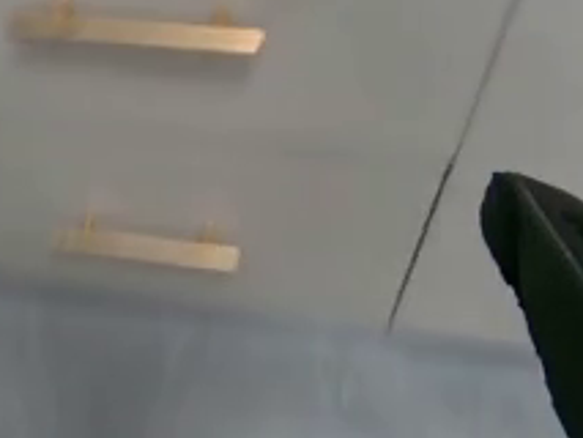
Estimate how far the drawers at [146, 110] lies from the spot at [537, 425] in the physical scene. Reply in plain English. Answer: It comes to 46.9 centimetres.
Find the real distance, not the image one, between the spot at [458, 39] and the spot at [86, 272]. Reply in plain English. Answer: That's roughly 37.9 centimetres.
In terms of distance to the camera, which is greater: the drawers at [146, 110] or the spot at [86, 272]? Reply in plain English. Answer: The spot at [86, 272] is the farther one.
What's the range from the camera to the spot at [280, 50]? Reply in plain English. Answer: I'd say 54.9 centimetres.
In terms of depth, which comes first from the camera: the spot at [537, 425] or the spot at [458, 39]? Reply in plain English. Answer: That would be the spot at [458, 39].
How far apart, point to point, are the spot at [556, 28] and the spot at [206, 302]? Reply in plain English. Answer: Approximately 38.4 centimetres.
